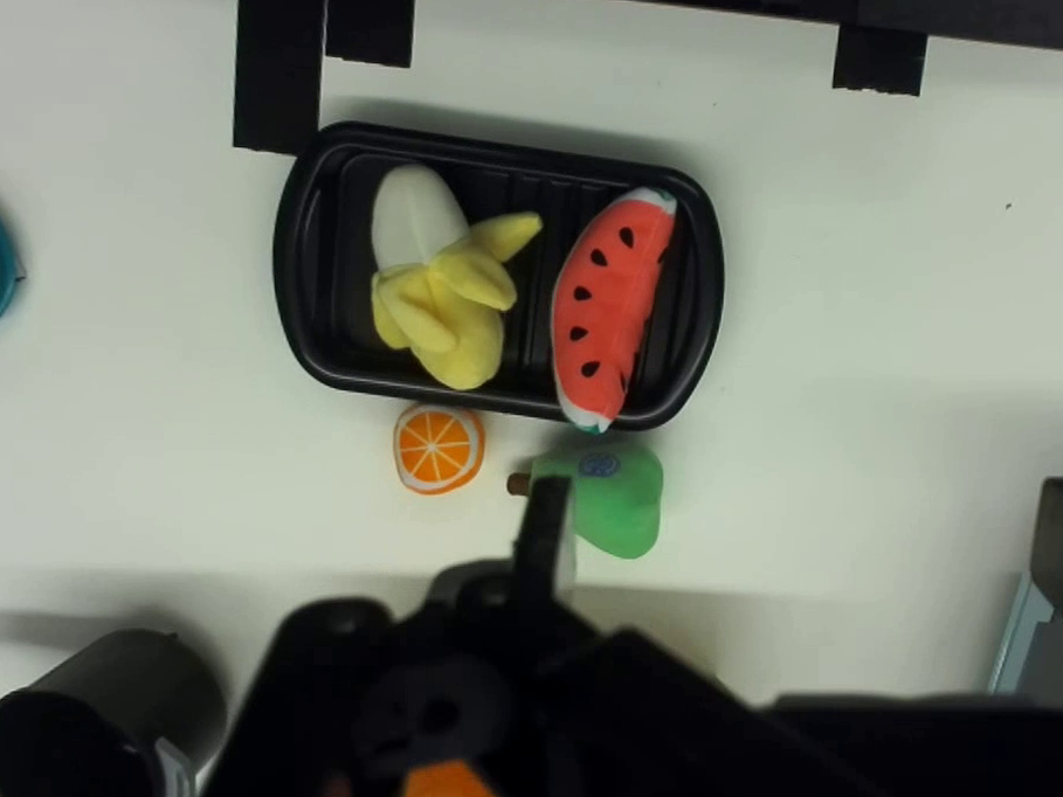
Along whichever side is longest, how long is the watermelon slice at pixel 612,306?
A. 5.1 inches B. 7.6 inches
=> A
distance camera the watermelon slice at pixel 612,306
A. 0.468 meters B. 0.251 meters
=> A
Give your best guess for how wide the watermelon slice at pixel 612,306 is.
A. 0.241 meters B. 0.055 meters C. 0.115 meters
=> B
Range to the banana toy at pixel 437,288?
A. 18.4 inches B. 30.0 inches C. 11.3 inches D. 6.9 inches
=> A
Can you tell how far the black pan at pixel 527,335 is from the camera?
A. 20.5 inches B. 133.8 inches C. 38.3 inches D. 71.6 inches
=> A
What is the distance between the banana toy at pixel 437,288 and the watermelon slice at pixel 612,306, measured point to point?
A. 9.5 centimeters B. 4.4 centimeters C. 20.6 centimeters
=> A
